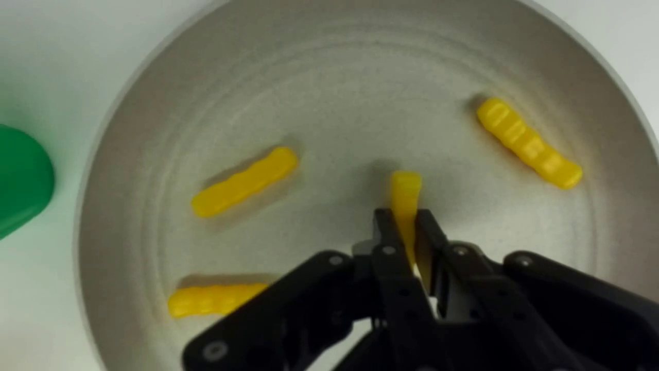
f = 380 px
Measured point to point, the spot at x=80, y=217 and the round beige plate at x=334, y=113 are 4.7 inches apart.
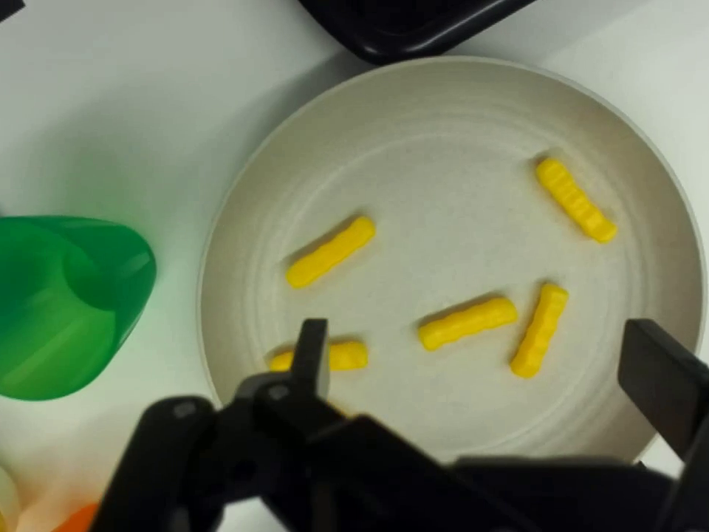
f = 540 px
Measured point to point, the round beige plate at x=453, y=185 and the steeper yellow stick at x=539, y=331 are 3.6 inches apart.
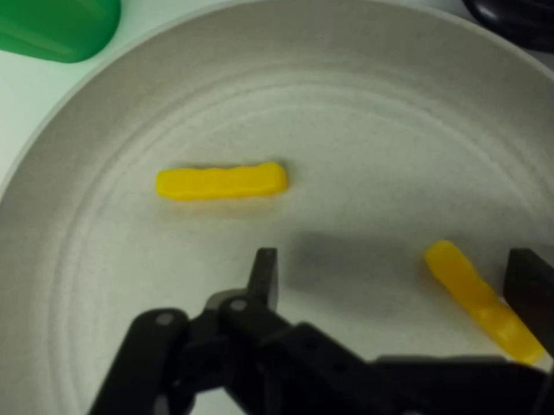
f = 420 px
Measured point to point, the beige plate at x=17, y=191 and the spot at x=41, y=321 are 2.2 inches apart.
